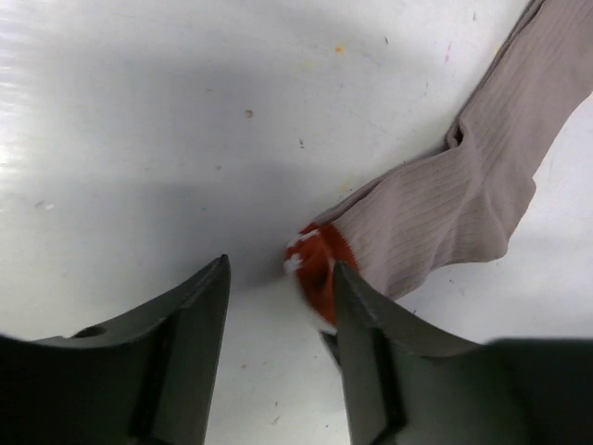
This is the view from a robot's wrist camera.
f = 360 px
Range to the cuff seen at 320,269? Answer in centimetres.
Roughly 15.9 cm.
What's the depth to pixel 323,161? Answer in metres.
Estimated at 0.157 m.
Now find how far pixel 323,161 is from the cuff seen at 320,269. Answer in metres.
Around 0.047 m.
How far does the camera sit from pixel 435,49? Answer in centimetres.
15.8 cm or so.
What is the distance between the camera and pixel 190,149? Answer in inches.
It's 5.1 in away.
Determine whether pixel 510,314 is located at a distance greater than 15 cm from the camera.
yes
